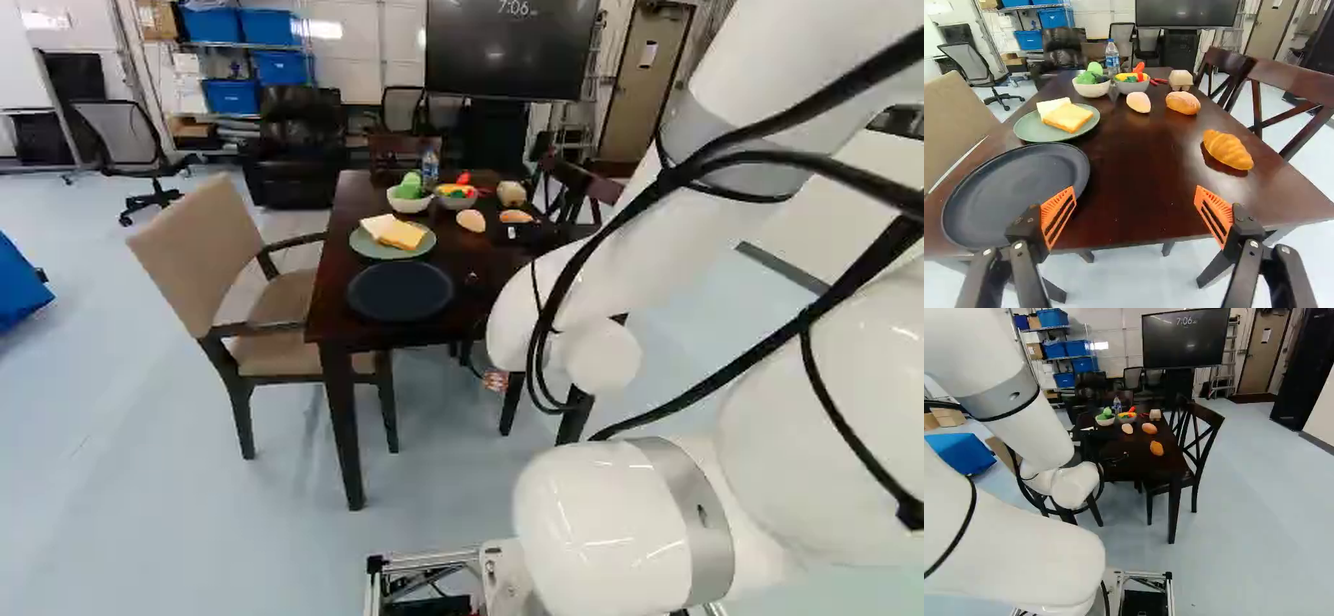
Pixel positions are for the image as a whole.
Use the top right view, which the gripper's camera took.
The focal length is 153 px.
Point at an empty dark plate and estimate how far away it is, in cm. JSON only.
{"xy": [1016, 186], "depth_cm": 29.3}
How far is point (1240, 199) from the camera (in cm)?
27.4
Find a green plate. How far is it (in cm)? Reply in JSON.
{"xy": [1027, 129], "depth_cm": 43.6}
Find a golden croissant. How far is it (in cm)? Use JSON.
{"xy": [1226, 151], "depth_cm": 34.0}
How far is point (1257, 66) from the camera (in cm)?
63.8
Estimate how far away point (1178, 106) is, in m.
0.543
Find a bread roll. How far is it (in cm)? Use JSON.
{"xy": [1183, 102], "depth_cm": 52.4}
